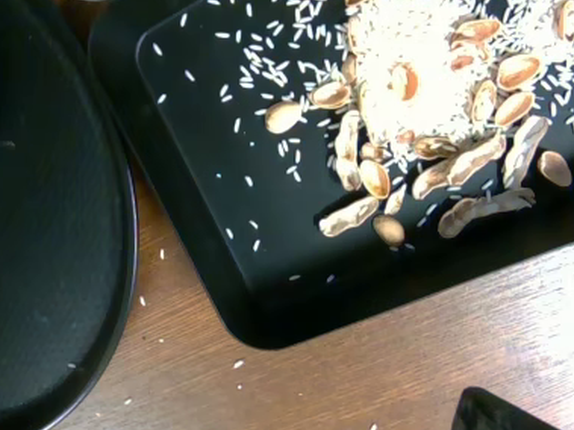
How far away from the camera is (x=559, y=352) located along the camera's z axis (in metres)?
0.295

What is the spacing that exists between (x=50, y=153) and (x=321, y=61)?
0.525ft

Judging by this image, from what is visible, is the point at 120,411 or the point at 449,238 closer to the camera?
the point at 449,238

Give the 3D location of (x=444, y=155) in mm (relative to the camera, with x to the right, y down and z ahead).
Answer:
(79, -30, 266)

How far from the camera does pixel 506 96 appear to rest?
25.9 cm

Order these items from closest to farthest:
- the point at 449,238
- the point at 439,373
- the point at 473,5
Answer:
the point at 473,5
the point at 449,238
the point at 439,373

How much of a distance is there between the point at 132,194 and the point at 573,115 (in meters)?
0.227

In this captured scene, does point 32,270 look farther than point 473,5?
Yes

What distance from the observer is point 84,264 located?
286 mm

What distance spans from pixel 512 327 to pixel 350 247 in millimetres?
102

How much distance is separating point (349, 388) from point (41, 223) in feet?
0.699

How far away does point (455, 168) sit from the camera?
263mm

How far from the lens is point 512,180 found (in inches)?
10.57

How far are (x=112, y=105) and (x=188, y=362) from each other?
164 mm

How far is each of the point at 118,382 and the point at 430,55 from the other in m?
0.266

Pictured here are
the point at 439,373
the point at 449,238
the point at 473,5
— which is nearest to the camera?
the point at 473,5

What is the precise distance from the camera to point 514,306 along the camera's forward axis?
0.289 meters

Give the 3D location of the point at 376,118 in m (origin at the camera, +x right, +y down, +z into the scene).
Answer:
(0.044, -0.049, 0.260)

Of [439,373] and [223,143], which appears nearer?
[223,143]

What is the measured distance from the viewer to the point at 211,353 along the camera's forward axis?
30.2cm

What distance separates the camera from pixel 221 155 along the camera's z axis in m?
0.270

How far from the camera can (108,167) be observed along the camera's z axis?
0.271 meters

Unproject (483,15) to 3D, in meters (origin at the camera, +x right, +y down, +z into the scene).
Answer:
(0.092, -0.095, 0.252)
